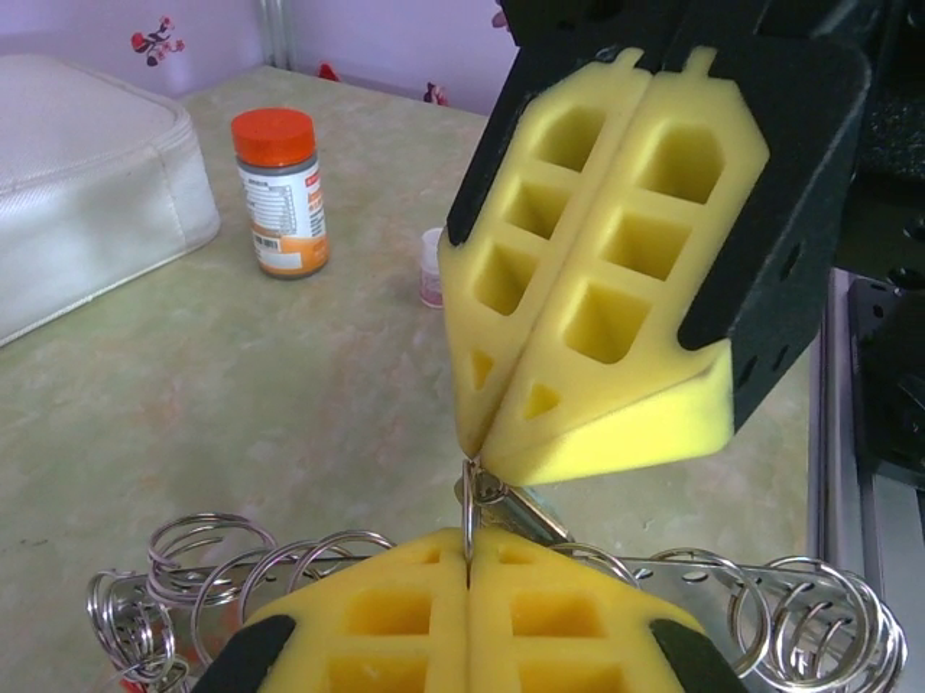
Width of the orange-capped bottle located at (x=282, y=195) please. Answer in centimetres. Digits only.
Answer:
5.0
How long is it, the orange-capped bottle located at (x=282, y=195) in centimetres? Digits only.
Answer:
11.5
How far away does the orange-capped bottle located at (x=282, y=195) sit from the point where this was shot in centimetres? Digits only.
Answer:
37.4
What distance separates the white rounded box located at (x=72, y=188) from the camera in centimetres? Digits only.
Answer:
34.7
